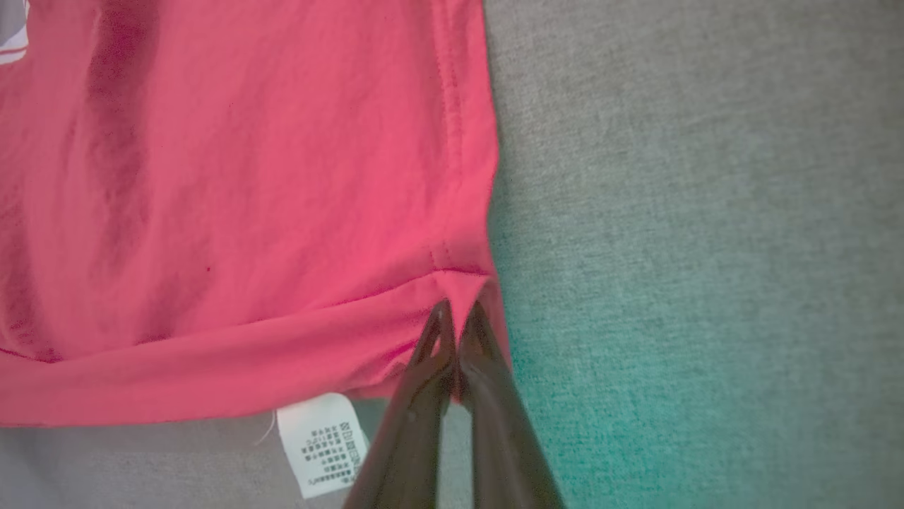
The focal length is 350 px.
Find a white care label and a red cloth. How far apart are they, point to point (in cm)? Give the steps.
White care label: pixel (321, 433), depth ≈ 11.7 cm
Red cloth: pixel (249, 140), depth ≈ 13.8 cm
Difference in the image plane ≈ 11.5 cm
Depth difference = 13.8 - 11.7 = 2.1 cm
Straight-line distance = sqrt(difference in the image plane^2 + depth difference^2) = sqrt(11.5^2 + 2.1^2) = 11.7 cm
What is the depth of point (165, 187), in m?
0.151
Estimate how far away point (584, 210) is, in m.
0.104
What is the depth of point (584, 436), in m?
0.108
